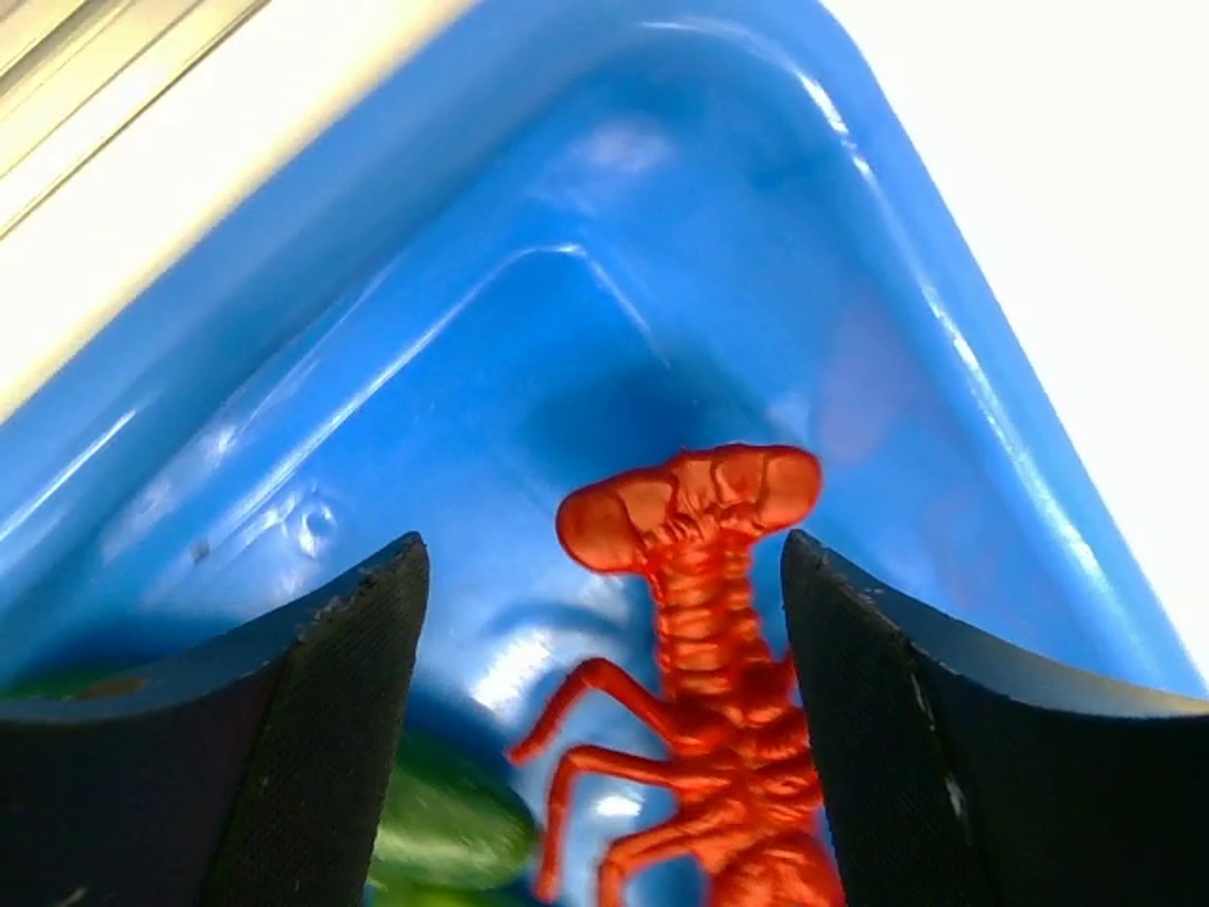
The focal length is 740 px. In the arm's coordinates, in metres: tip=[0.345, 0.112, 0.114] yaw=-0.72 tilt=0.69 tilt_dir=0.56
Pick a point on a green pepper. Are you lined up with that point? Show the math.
Green pepper: at (456, 830)
Spot straight below the gripper: (531, 438)
Gap right in the image ≈ -0.033 m
Gap up in the image ≈ -0.108 m
Image right, in the arm's axes = (cos(yaw), sin(yaw)) = (cos(-0.72), sin(-0.72)) = (0.752, -0.659)
Image up, in the arm's axes = (-sin(yaw), cos(yaw)) = (0.659, 0.752)
Move = gap right × image right + gap up × image up = -0.033 × (0.752, -0.659) + (-0.108) × (0.659, 0.752) = (-0.096, -0.059) m
Target = tip + move = (0.345, 0.112) + (-0.096, -0.059) = (0.249, 0.053) m
Distance to move = √((-0.096)² + (-0.059)²) = 0.113 m
Lined up (within 0.02 m)? 0.113 ≥ 0.02, so no
